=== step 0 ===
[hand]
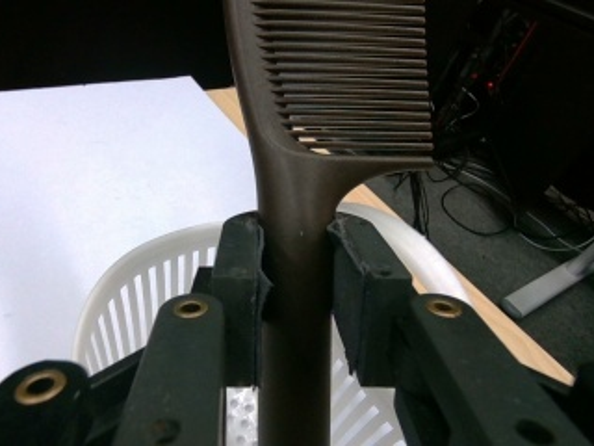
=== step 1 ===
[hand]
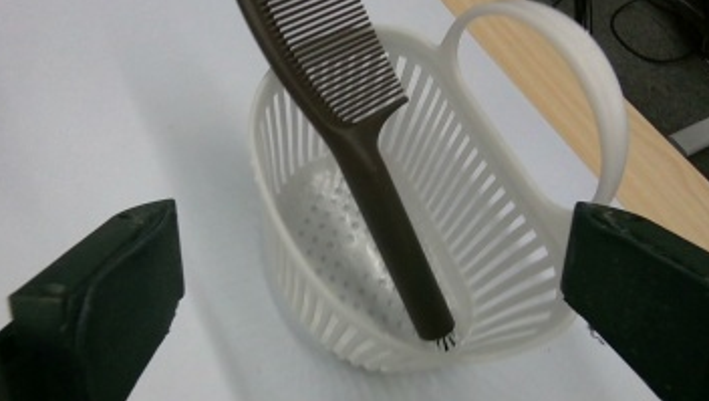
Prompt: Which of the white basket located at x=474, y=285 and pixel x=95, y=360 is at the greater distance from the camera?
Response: white basket located at x=474, y=285

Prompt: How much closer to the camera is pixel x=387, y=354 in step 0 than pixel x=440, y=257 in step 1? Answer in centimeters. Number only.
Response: 15.8

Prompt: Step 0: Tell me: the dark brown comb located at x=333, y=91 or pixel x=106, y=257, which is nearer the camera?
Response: dark brown comb located at x=333, y=91

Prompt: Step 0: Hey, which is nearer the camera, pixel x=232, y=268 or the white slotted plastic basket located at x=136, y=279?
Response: pixel x=232, y=268

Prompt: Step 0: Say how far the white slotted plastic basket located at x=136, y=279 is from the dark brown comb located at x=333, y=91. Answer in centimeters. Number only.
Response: 11.6

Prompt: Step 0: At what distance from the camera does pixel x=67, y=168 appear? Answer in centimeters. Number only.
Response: 30.5

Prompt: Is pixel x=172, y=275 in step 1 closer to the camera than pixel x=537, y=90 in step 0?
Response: yes

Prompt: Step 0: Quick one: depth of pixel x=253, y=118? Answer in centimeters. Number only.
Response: 8.5

